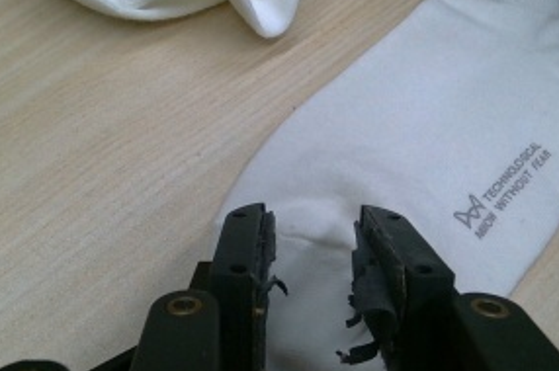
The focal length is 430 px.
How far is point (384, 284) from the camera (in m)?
0.078
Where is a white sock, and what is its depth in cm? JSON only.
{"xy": [460, 133], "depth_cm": 13.8}
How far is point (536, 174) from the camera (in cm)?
13.5
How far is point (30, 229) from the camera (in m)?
0.112
